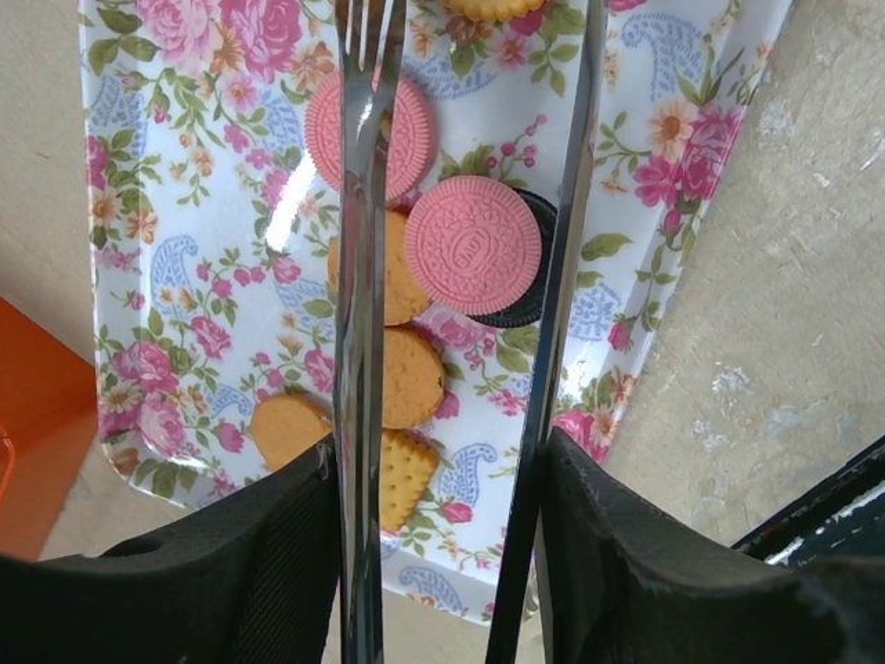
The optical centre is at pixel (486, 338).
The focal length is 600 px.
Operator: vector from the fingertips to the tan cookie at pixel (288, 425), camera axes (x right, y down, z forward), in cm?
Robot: (-7.5, 1.2, 10.1)
